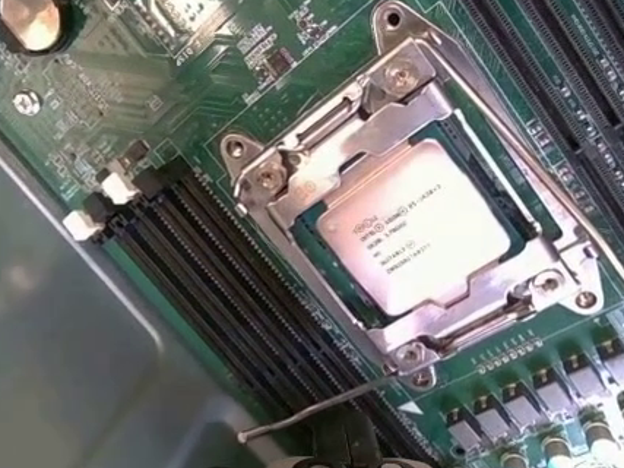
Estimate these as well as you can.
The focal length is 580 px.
- Camera-to-silvery cpu cover near (298,187) range, in centimeters?
= 16.3
- Quick sanity check: the spot at (557,54) more than 6.9 cm out from the camera?
= Yes.
- does the camera sit more than 22 cm from the spot at (370,35)
= No.
- Seen from the camera, which is farther off, the spot at (53,325) or the spot at (371,449)?
= spot at (53,325)
